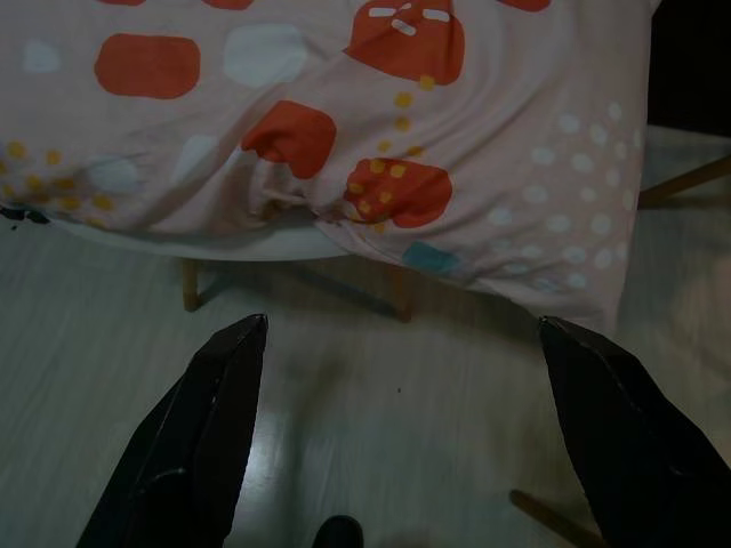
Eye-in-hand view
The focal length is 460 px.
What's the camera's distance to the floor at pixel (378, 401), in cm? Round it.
about 75 cm
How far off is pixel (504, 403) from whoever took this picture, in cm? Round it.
about 75 cm
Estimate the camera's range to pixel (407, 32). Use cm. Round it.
about 30 cm
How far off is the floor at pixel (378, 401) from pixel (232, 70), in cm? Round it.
about 56 cm
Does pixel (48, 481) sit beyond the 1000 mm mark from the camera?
no
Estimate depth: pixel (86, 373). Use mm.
about 789 mm
